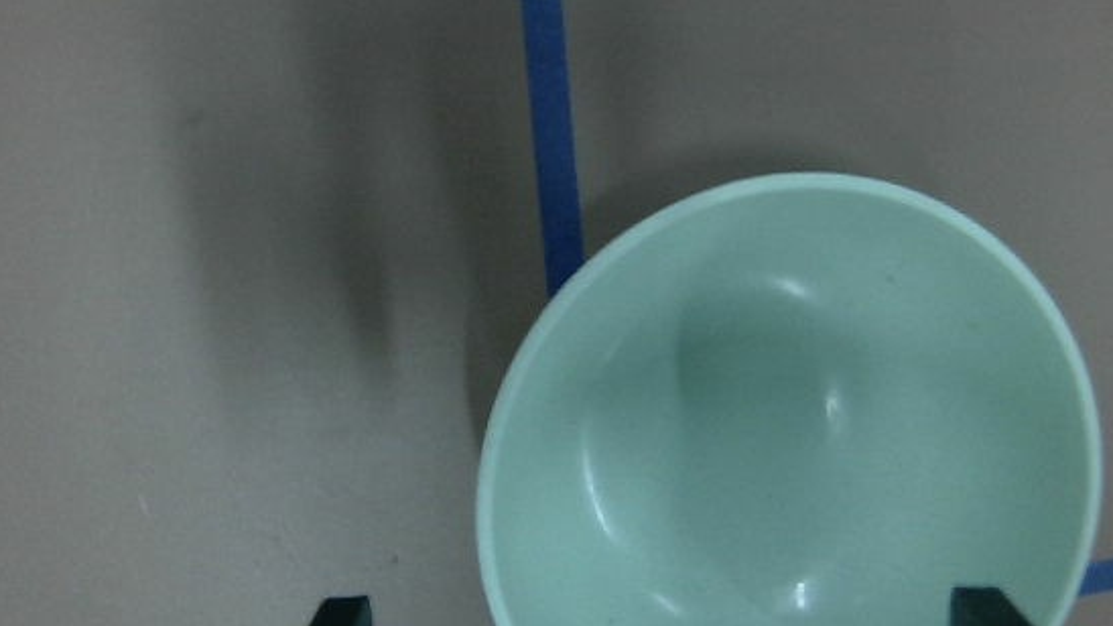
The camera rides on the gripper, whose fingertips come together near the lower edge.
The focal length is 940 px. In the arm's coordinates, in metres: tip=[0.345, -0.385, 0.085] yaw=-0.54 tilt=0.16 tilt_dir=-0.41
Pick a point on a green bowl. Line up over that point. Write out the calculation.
Green bowl: pixel (801, 413)
Where the gripper would land: (590, 483)
Gap right in the image ~ 0.055 m
Gap up in the image ~ 0.013 m
Image right, in the arm's axes = (cos(yaw), sin(yaw)) = (cos(-0.54), sin(-0.54)) = (0.858, -0.514)
Image up, in the arm's axes = (-sin(yaw), cos(yaw)) = (0.514, 0.858)
Move = gap right * image right + gap up * image up = 0.055 * (0.858, -0.514) + 0.013 * (0.514, 0.858) = (0.054, -0.017) m
New position = tip + move = (0.345, -0.385) + (0.054, -0.017) = (0.399, -0.402) m
Length of the move = sqrt(0.054**2 + (-0.017)**2) = 0.057 m
Already lined up (within 0.02 m)? 0.057 >= 0.02, so no
